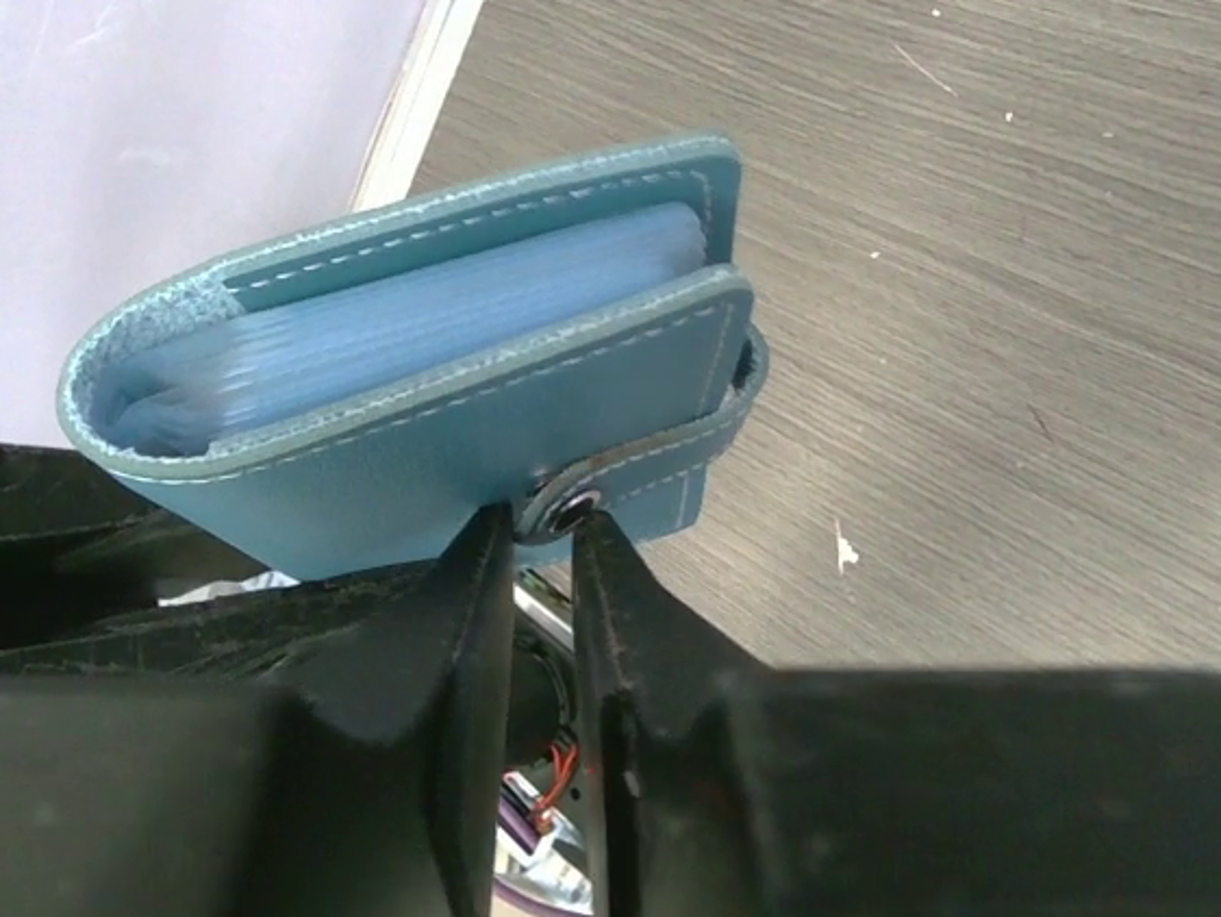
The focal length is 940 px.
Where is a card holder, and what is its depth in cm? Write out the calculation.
Position in the image: (476, 348)
Edge pixels: (92, 458), (749, 319)
Size in pixels = √((749 - 92)² + (458 - 319)²) = 672 px
True size ≈ 7.5 cm
Depth = focal length · true size / size in pixels = 940 · 7.5 / 672 = 10.5 cm
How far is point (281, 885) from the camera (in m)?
0.040
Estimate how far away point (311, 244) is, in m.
0.102
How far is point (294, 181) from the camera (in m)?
0.606
